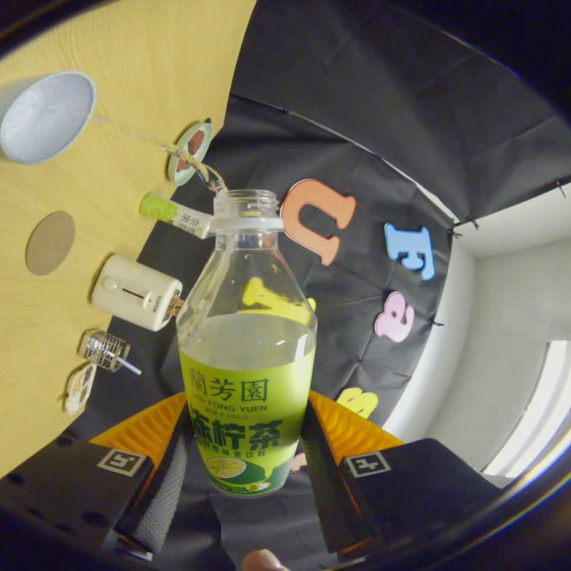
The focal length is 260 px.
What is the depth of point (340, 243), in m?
0.931
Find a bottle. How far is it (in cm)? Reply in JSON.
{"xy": [246, 318], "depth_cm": 9.6}
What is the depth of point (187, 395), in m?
0.111
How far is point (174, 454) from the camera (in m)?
0.079
